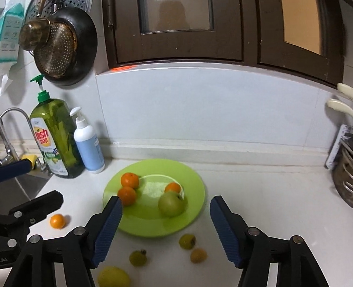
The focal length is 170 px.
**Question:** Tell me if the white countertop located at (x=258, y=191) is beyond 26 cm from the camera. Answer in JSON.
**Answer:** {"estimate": true}

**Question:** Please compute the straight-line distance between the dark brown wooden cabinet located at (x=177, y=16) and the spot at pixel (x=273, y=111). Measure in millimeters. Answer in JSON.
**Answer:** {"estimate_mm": 345}

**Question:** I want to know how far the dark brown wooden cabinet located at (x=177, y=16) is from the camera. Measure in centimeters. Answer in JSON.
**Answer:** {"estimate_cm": 34.5}

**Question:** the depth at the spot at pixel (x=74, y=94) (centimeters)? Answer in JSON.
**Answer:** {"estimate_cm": 39.3}

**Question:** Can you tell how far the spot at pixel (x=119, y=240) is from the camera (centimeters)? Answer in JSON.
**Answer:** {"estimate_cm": 25.7}

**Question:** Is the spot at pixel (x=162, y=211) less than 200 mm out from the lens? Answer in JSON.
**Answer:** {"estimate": false}

